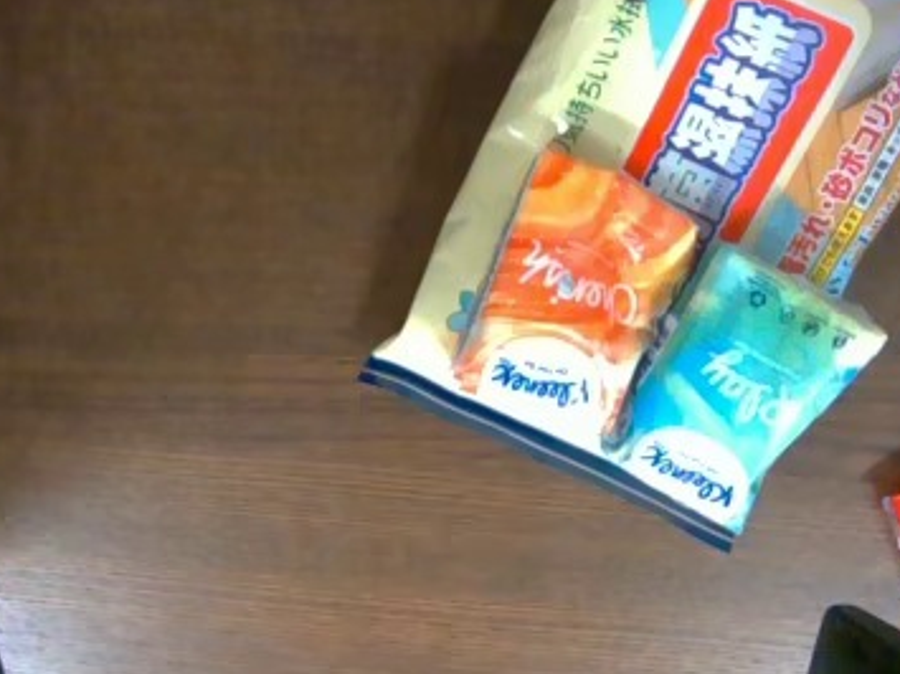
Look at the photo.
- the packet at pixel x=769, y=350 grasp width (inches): 1.8
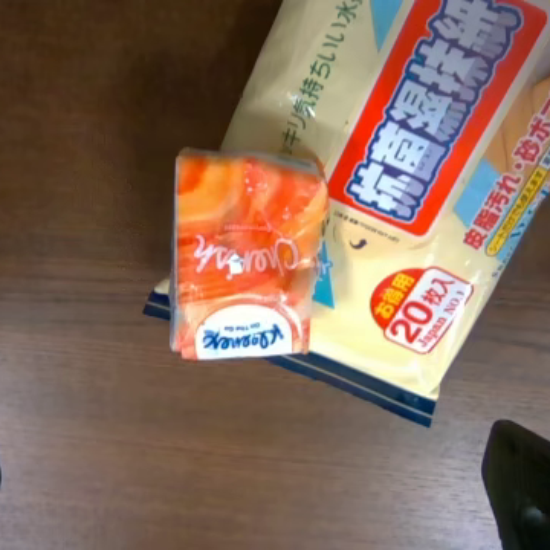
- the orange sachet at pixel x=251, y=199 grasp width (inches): 2.0
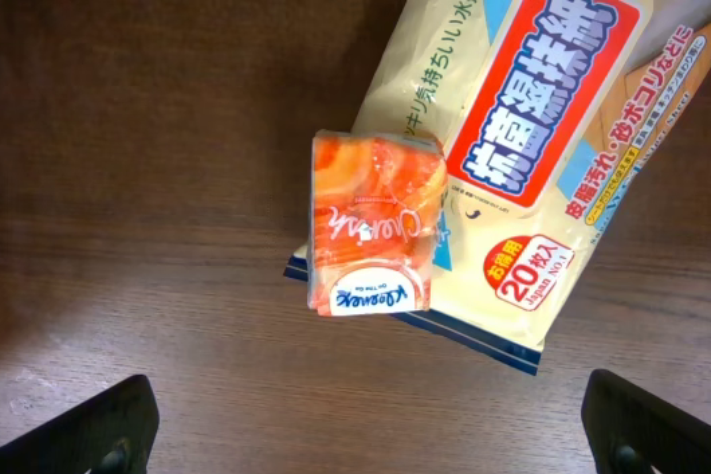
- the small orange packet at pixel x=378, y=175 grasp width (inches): 2.0
